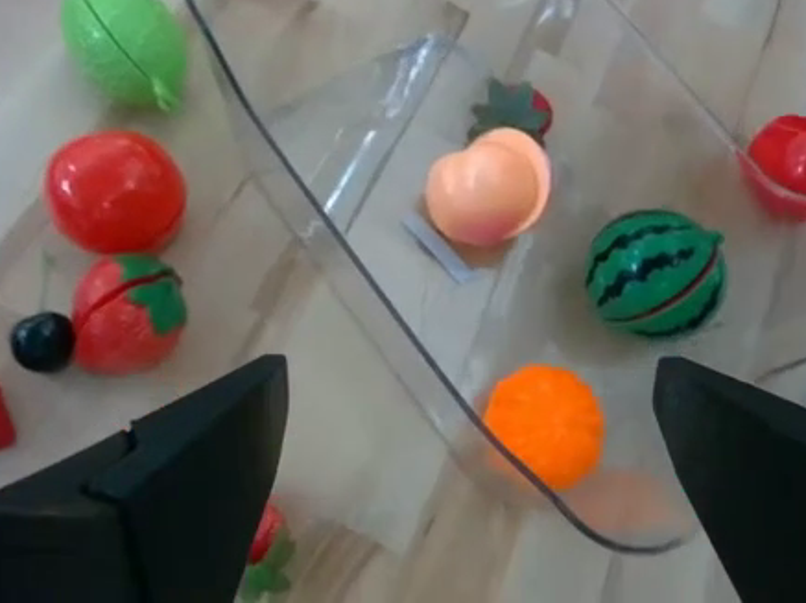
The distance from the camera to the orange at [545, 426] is 24.1 cm.
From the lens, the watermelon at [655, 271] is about 25.5 cm away.
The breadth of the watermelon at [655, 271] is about 5.8 cm.
